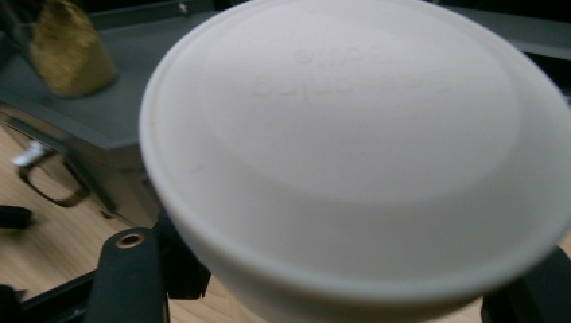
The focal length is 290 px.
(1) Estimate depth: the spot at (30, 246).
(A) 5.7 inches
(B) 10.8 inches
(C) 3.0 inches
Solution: (B)
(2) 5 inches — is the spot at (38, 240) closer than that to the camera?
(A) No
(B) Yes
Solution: (A)
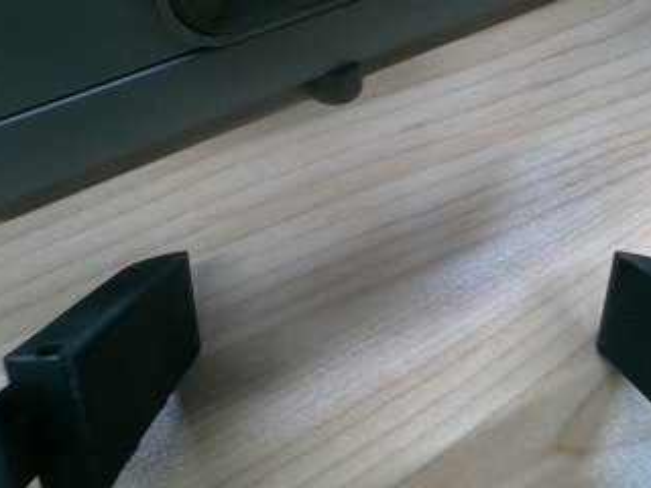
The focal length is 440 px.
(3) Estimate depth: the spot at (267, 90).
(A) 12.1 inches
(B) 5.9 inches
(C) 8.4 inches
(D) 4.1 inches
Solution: (B)
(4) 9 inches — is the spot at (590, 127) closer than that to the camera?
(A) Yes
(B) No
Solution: (A)
